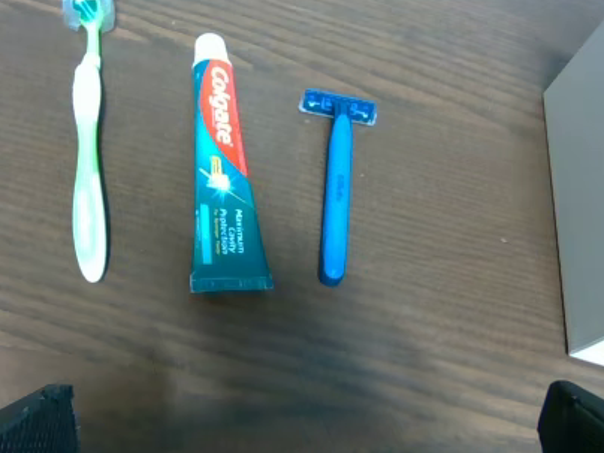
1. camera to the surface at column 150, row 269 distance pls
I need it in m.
0.20 metres
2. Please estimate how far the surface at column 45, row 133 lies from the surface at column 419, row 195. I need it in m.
0.19 metres
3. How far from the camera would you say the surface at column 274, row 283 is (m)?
0.21 metres
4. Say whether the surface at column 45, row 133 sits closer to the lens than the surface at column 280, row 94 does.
Yes
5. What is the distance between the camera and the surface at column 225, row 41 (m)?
0.29 metres
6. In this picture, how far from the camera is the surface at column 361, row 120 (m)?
0.27 metres
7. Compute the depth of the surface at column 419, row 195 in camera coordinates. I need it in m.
0.26 metres
